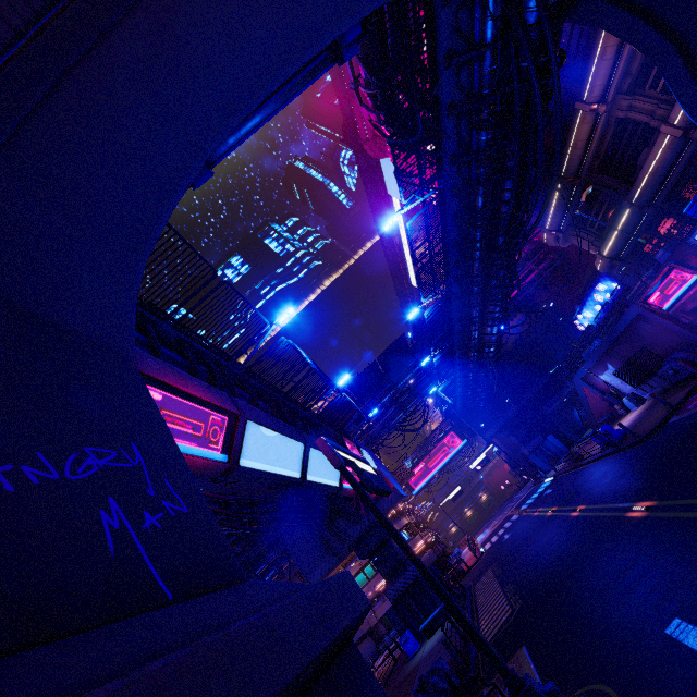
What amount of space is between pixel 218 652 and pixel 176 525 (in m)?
1.95

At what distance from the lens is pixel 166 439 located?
4582 millimetres

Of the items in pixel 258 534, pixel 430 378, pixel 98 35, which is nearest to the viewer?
pixel 98 35

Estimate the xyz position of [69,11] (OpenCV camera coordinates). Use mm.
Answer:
(-3569, -4307, 4453)

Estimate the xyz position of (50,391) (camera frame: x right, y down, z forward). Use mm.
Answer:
(-2995, 433, 3504)

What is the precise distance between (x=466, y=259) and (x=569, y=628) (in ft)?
54.5

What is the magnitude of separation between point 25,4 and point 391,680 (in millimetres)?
31266

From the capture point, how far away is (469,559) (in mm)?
38281

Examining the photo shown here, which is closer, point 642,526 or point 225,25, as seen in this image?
point 225,25

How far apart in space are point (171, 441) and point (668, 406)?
2333cm

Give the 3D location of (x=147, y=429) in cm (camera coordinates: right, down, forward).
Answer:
(-254, 102, 440)

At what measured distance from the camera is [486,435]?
45.3 metres

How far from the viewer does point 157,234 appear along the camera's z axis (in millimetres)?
6789

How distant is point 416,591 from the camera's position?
2436cm

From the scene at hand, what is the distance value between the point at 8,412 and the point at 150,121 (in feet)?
19.0

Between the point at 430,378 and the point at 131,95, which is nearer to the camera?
the point at 131,95

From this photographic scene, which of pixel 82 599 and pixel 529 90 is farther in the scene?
pixel 529 90

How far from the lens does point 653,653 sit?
6234 mm

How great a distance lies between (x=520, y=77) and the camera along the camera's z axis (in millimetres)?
11375

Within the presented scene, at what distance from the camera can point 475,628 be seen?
7016 millimetres

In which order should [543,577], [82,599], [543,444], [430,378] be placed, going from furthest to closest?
1. [543,444]
2. [430,378]
3. [543,577]
4. [82,599]

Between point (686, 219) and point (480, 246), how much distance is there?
45.2 feet

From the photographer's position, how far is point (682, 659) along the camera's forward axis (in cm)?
565
